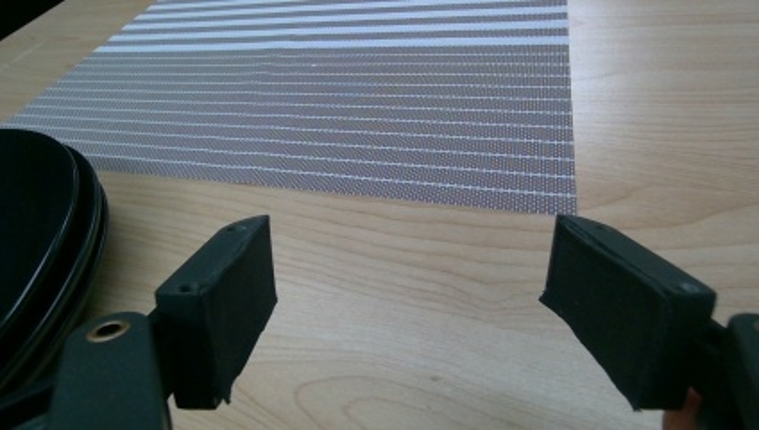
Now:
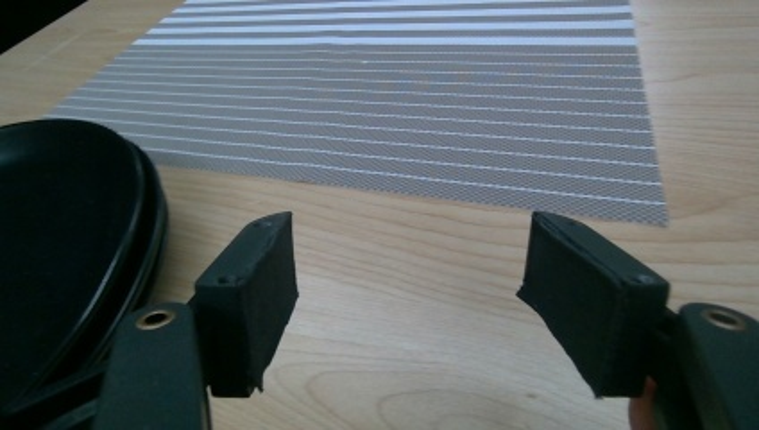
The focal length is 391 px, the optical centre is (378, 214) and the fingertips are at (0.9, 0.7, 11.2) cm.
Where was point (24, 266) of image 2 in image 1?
out of view
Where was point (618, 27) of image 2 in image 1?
[553, 27]
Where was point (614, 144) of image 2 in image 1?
[538, 140]
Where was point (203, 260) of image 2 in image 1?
[147, 262]
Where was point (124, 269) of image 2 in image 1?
[53, 271]
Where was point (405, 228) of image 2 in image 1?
[336, 226]
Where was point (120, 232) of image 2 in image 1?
[53, 234]
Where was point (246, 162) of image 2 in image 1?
[193, 166]
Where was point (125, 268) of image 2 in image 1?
[54, 269]
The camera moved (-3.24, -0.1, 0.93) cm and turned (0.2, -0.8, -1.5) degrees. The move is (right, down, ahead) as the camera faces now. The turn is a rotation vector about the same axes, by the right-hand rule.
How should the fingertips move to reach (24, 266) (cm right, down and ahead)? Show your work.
Same point in image 1: out of view, so can't triangulate
Depth ≈ 18.1 cm
Right of the camera ≈ -16.6 cm
Down from the camera ≈ 2.4 cm
Offset = (right, down, depth) - fingertips = (-16.6, 2.4, 18.1) - (0.9, 0.7, 11.2) = (-17.5, 1.7, 6.9) cm
If I closed now, would that point be between the fingertips? no
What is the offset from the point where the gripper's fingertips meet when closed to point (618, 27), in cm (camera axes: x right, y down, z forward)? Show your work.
Same point in image 1: (553, 27)
Lens distortion: small
Without the rotation = (553, 27) rotated by (-0.2, 0.8, 1.5) degrees = (564, 32)
Parallax in x = 564 - 618 = -54 px
Pixels from centre = 564 - 378 = 186 px
Depth = (focal length * move right - pixels from centre * move ahead) / parallax = (391 * (-3.24) - 186 * 0.93) / (-54) = (-1266.84 - 172.98) / (-54) = -1439.82 / (-54) = 26.7 cm
Right of the camera ≈ 16.6 cm
Down from the camera ≈ -12.9 cm
Offset = (right, down, depth) - fingertips = (16.6, -12.9, 26.7) - (0.9, 0.7, 11.2) = (15.7, -13.6, 15.5) cm
If I closed now, would that point be between the fingertips? no
